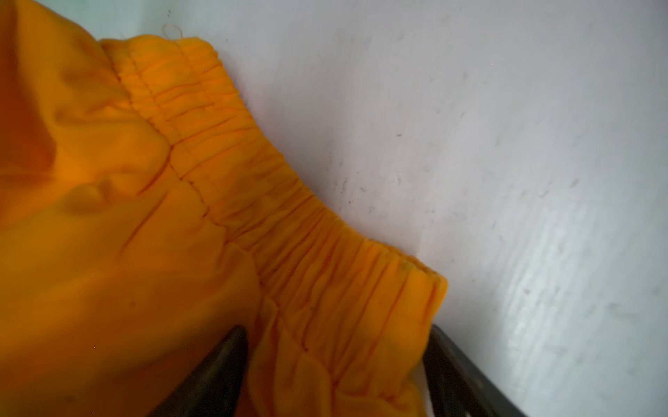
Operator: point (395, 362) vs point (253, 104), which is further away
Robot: Point (253, 104)
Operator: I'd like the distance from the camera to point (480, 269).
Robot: 8.8 centimeters
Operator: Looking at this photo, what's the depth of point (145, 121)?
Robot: 10.2 centimeters
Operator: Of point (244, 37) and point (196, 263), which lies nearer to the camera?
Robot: Point (196, 263)
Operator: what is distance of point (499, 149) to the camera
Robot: 8.5 centimeters
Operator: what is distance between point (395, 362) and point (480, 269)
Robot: 4.5 centimeters
